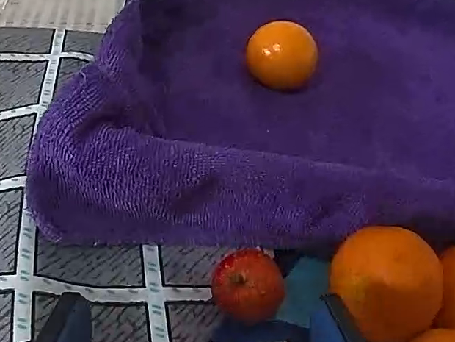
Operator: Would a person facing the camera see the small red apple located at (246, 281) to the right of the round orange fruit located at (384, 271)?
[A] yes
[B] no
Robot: A
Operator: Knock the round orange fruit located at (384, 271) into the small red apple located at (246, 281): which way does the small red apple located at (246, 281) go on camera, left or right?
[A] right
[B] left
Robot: B
